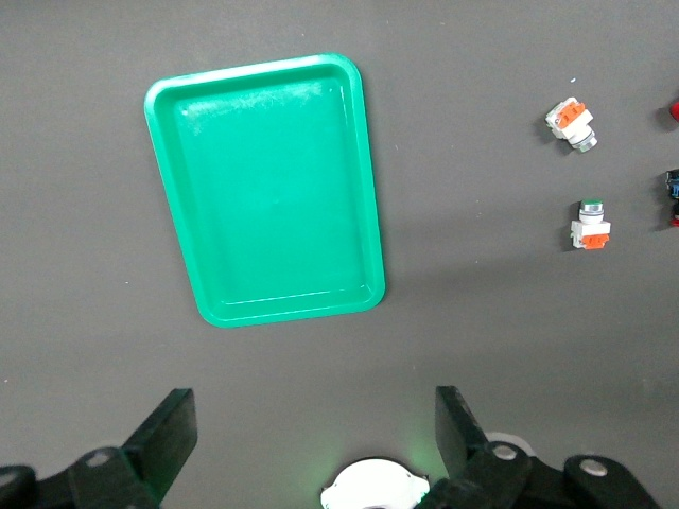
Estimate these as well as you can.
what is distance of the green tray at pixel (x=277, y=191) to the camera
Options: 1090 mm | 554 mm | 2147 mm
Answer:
554 mm
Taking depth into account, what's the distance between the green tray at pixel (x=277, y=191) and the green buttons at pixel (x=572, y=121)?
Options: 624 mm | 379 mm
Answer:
379 mm
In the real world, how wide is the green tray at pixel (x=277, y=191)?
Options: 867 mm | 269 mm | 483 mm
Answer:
269 mm
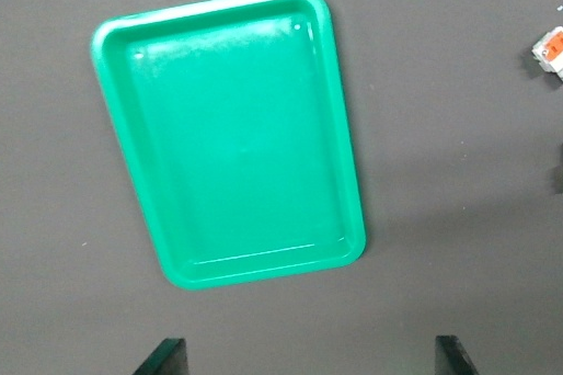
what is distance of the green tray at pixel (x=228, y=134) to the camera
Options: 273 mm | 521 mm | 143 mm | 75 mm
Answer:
521 mm
